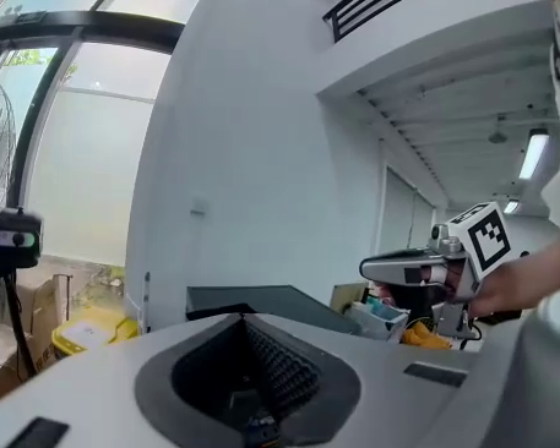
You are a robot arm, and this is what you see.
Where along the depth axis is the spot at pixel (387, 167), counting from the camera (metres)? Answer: Estimated at 2.539 metres.
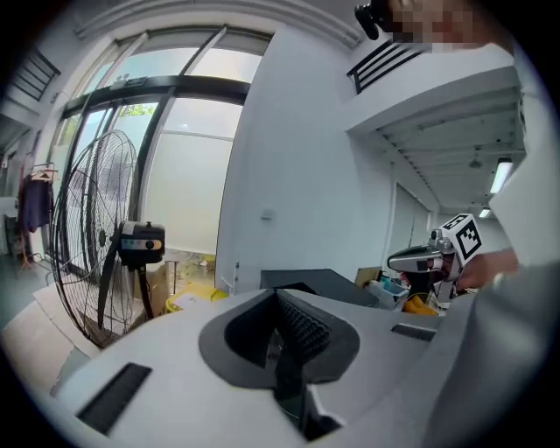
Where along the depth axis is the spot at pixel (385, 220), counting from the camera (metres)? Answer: Estimated at 1.694 metres.
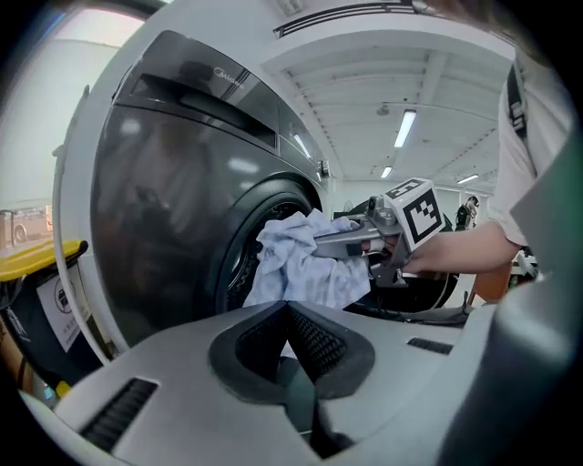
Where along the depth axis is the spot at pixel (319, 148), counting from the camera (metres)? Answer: Estimated at 0.395 metres.
